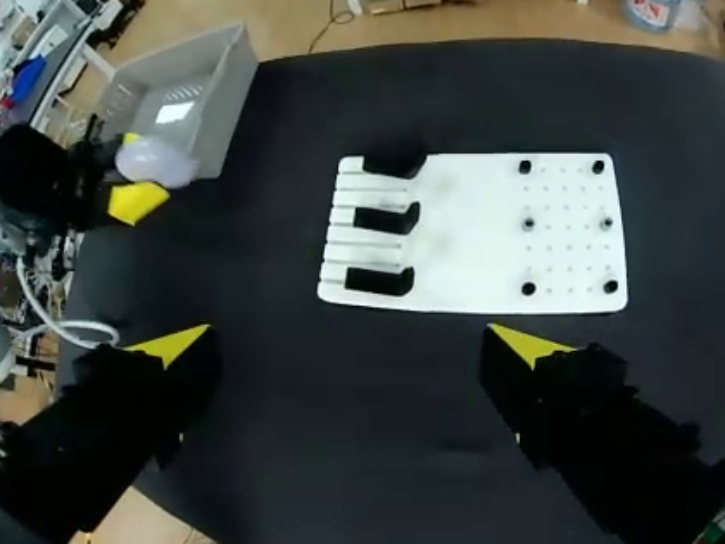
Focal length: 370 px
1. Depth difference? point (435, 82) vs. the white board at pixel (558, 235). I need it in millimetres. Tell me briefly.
by 85 millimetres
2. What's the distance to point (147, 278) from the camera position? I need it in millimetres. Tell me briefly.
About 446 millimetres from the camera.
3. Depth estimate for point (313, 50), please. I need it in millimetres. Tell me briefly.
1477 millimetres, roughly.
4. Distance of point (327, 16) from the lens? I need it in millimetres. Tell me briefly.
1524 millimetres.
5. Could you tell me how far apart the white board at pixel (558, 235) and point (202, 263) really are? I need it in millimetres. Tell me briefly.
Roughly 396 millimetres in a straight line.
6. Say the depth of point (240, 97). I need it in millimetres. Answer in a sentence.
It's about 461 millimetres away.
